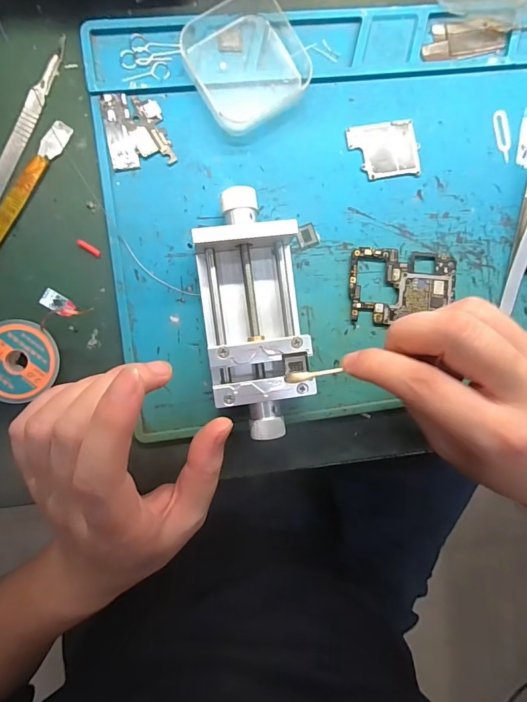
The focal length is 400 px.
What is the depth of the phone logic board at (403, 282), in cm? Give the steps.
Edge pixels: (348, 287), (455, 287)
Physical span ≈ 6.8 cm
Apparent span = 455 − 348 = 107 px
Distance from the camera = focal length × physical span ÷ apparent span = 400 × 6.8 ÷ 107 = 25.4 cm
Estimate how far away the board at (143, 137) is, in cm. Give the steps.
Edge pixels: (120, 93), (134, 170)
Physical span ≈ 4.6 cm
Apparent span = √((134 − 120)² + (170 − 93)²) = 78 px
Distance from the camera = focal length × physical span ÷ apparent span = 400 × 4.6 ÷ 78 = 23.6 cm
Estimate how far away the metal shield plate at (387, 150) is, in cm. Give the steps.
Edge pixels: (348, 149), (416, 140)
Physical span ≈ 4.3 cm
Apparent span = √((416 − 348)² + (149 − 140)²) = 69 px
Distance from the camera = focal length × physical span ÷ apparent span = 400 × 4.3 ÷ 69 = 24.9 cm
